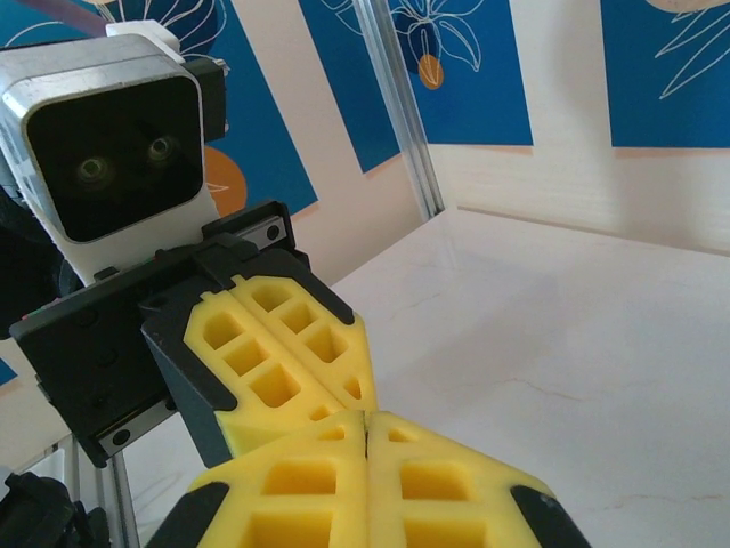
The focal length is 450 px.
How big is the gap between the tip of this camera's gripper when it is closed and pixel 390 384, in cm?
46.9

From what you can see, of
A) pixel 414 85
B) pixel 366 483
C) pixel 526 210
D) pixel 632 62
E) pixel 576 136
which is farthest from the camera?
pixel 414 85

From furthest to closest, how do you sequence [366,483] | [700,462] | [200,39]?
[200,39] > [700,462] > [366,483]

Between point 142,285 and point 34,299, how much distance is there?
0.386 feet

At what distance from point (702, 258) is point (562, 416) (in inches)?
11.53

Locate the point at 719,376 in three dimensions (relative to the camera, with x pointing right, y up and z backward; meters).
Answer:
(0.329, -0.094, -0.410)

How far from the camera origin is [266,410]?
0.366 feet

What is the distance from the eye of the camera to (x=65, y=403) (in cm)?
13.1

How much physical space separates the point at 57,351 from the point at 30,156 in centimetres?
5.6

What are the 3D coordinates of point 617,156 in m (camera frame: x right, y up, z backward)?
(0.341, 0.156, -0.594)

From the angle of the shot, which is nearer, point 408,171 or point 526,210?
point 526,210

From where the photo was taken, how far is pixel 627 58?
20.53 inches

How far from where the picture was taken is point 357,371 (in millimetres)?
124

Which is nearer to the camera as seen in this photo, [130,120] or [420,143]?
[130,120]

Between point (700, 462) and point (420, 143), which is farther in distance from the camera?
point (420, 143)

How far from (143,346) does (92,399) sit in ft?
0.068

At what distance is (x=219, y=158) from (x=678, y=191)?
655 millimetres

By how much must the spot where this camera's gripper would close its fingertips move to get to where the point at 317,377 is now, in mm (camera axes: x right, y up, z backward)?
(-14, 6, -27)

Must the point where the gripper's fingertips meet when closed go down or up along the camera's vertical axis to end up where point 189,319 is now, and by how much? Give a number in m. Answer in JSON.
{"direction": "up", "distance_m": 0.021}

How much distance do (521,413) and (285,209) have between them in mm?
368

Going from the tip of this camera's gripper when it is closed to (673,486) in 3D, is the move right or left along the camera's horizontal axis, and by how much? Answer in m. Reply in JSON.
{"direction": "right", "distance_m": 0.241}

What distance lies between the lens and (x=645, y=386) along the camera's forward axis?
427mm

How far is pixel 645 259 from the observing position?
0.577m

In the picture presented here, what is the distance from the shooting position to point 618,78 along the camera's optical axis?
54.1cm

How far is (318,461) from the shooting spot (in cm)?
7.1

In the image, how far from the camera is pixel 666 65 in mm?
494

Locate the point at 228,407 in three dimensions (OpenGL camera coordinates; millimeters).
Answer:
(-33, -33, -110)
